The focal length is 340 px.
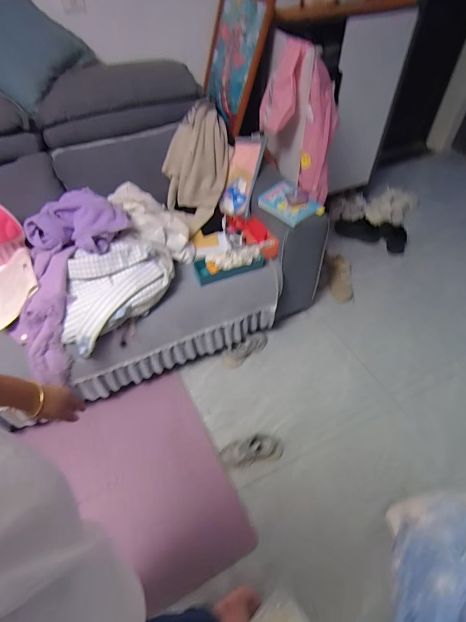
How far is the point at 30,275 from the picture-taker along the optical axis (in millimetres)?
1208

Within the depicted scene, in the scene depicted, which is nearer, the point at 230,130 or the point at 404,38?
the point at 230,130

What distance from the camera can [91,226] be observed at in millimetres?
1208

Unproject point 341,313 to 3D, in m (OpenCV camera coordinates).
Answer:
(0.594, 0.011, 1.870)

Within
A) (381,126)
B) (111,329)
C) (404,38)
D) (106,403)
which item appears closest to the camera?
(111,329)

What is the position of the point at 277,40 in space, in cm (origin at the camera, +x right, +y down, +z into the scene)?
(18.4, -111.4, 141.0)

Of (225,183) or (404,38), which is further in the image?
(404,38)

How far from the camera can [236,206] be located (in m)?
1.582

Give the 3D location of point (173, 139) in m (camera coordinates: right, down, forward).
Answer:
(-0.261, -0.749, 1.494)

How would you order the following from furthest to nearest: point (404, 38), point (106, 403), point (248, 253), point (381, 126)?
point (381, 126), point (404, 38), point (106, 403), point (248, 253)

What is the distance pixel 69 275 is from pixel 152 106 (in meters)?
0.895

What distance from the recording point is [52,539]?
0.207 metres

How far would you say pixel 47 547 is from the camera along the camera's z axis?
7.87 inches

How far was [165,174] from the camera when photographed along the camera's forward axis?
1.529m

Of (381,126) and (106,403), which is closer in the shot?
(106,403)

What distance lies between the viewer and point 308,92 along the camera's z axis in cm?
129.9

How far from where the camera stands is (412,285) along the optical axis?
2.033 meters

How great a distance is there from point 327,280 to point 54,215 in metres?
1.407

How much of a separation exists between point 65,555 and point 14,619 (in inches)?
1.67

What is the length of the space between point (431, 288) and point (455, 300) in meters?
0.139

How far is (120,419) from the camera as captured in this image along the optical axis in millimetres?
1506

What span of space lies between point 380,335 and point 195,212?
3.688ft

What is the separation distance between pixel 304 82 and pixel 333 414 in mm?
1317
